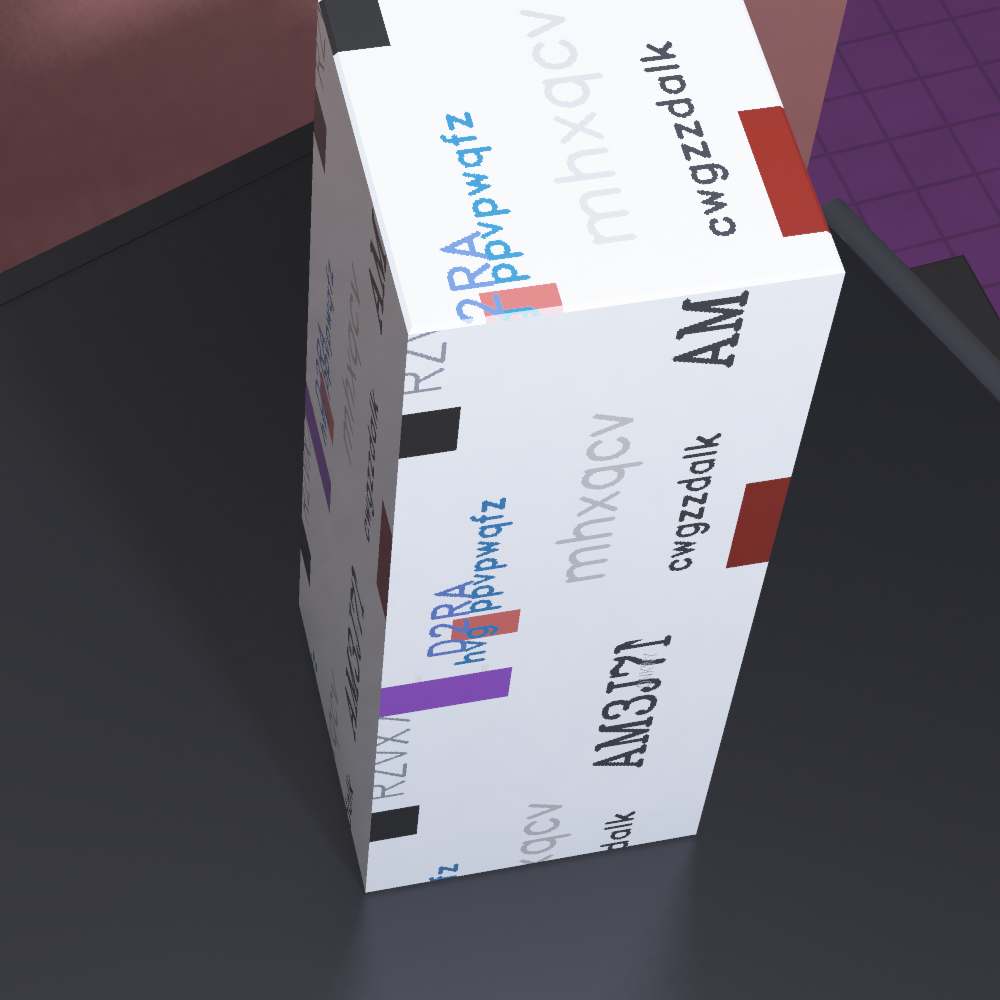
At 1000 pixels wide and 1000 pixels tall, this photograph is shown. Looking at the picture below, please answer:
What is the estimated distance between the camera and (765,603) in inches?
26.33

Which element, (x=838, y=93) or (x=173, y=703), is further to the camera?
(x=838, y=93)

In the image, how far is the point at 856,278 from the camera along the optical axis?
0.723 meters

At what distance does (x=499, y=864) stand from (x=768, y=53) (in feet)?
2.112

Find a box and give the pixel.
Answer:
[545,413]

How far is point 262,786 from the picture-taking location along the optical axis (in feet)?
2.079

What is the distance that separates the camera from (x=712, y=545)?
0.538 meters

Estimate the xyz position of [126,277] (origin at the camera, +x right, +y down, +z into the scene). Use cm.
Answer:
(-8.8, -5.2, 70.8)

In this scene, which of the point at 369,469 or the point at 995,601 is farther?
the point at 995,601

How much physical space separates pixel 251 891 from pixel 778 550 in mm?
145

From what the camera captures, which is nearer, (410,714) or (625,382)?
(625,382)

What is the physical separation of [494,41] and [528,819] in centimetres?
17.9

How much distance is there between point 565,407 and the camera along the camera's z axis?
1.611 ft

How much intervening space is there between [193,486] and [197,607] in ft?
0.105

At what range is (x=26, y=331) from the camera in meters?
0.696

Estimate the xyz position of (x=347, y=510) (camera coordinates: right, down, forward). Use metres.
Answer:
(-0.028, 0.002, 0.561)

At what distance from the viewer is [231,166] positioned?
2.390 ft

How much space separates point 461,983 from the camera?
2.006 ft
